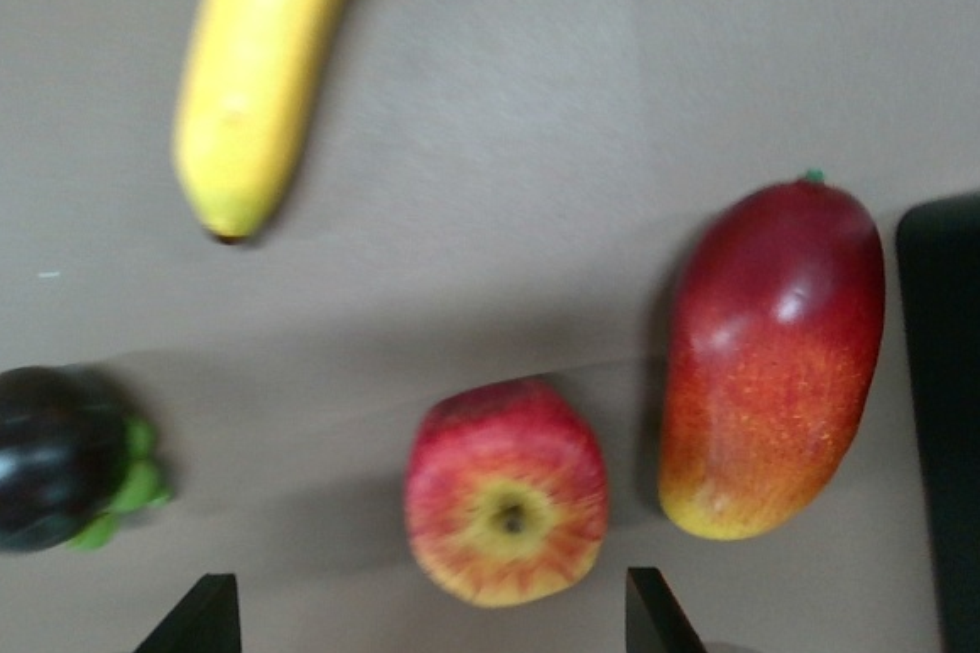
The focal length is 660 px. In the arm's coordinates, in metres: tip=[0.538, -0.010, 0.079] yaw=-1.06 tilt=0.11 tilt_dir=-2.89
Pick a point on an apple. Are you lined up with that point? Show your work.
Apple: pixel (506, 491)
Where the gripper would land: (445, 529)
Error right in the picture: about 0.018 m
Error up in the picture: about 0.010 m
Picture right, in the arm's axes = (cos(yaw), sin(yaw)) = (cos(-1.06), sin(-1.06)) = (0.489, -0.872)
Picture up, in the arm's axes = (-sin(yaw), cos(yaw)) = (0.872, 0.489)
Move = error right * picture right + error up * picture up = 0.018 * (0.489, -0.872) + 0.010 * (0.872, 0.489) = (0.018, -0.011) m
Target = tip + move = (0.538, -0.010) + (0.018, -0.011) = (0.556, -0.021) m
Length of the move = sqrt(0.018^2 + (-0.011)^2) = 0.021 m
Lined up (within 0.02 m)? 0.021 >= 0.02, so no
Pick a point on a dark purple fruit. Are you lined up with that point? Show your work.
Dark purple fruit: pixel (33, 455)
Where the gripper would land: (445, 529)
Error right in the picture: about -0.129 m
Error up in the picture: about 0.019 m
Picture right, in the arm's axes = (cos(yaw), sin(yaw)) = (cos(-1.06), sin(-1.06)) = (0.489, -0.872)
Picture up, in the arm's axes = (-sin(yaw), cos(yaw)) = (0.872, 0.489)
Move = error right * picture right + error up * picture up = -0.129 * (0.489, -0.872) + 0.019 * (0.872, 0.489) = (-0.047, 0.122) m
Target = tip + move = (0.538, -0.010) + (-0.047, 0.122) = (0.491, 0.112) m
Length of the move = sqrt((-0.047)^2 + 0.122^2) = 0.131 m
Lined up (within 0.02 m)? 0.131 >= 0.02, so no
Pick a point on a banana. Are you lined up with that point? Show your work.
Banana: pixel (259, 68)
Where the gripper would land: (445, 529)
Error right in the picture: about -0.054 m
Error up in the picture: about 0.135 m
Picture right, in the arm's axes = (cos(yaw), sin(yaw)) = (cos(-1.06), sin(-1.06)) = (0.489, -0.872)
Picture up, in the arm's axes = (-sin(yaw), cos(yaw)) = (0.872, 0.489)
Move = error right * picture right + error up * picture up = -0.054 * (0.489, -0.872) + 0.135 * (0.872, 0.489) = (0.091, 0.113) m
Target = tip + move = (0.538, -0.010) + (0.091, 0.113) = (0.629, 0.103) m
Length of the move = sqrt(0.091^2 + 0.113^2) = 0.145 m
Lined up (within 0.02 m)? 0.145 >= 0.02, so no
